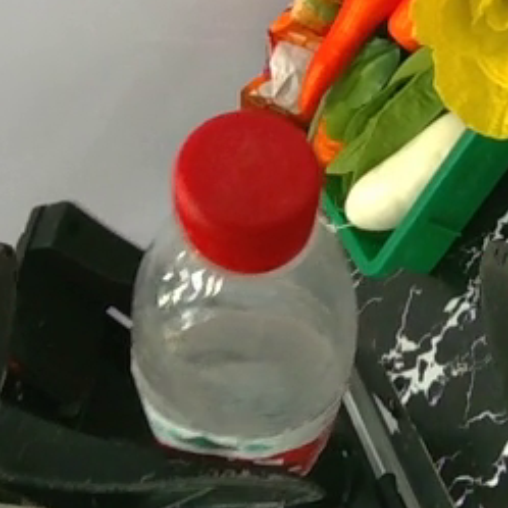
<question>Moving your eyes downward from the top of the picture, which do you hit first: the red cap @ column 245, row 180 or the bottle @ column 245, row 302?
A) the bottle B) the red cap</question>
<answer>B</answer>
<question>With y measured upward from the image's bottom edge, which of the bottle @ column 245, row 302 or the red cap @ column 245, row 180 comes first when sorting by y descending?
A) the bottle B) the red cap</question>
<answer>B</answer>
